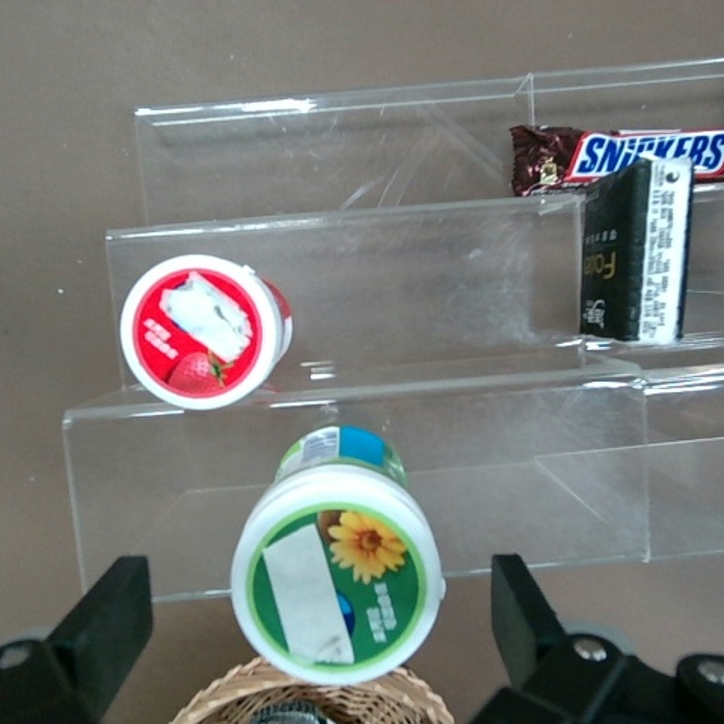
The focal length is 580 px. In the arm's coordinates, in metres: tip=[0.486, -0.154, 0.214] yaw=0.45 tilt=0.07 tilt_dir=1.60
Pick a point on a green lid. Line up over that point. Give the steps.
Green lid: pixel (337, 570)
Spot straight below the gripper: (323, 562)
Gap right in the picture ~ 0.003 m
Gap up in the picture ~ 0.002 m
Picture right, in the arm's axes = (cos(yaw), sin(yaw)) = (cos(0.45), sin(0.45)) = (0.900, 0.435)
Picture up, in the arm's axes = (-sin(yaw), cos(yaw)) = (-0.435, 0.900)
Move = gap right * picture right + gap up * picture up = 0.003 * (0.900, 0.435) + 0.002 * (-0.435, 0.900) = (0.002, 0.003) m
Goal = tip + move = (0.486, -0.154) + (0.002, 0.003) = (0.488, -0.151) m
Length of the move = sqrt(0.002**2 + 0.003**2) = 0.004 m
Lined up before the move (within 0.02 m)? 0.004 < 0.02, so yes
